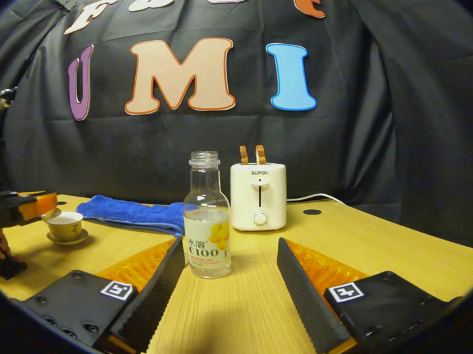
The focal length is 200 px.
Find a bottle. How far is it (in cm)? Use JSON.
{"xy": [207, 206], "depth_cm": 24.5}
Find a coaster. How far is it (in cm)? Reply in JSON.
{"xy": [83, 234], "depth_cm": 29.0}
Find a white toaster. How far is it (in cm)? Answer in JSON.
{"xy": [259, 193], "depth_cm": 42.9}
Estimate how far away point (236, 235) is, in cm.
43.0
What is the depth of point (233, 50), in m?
0.635
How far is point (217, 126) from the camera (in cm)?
65.2
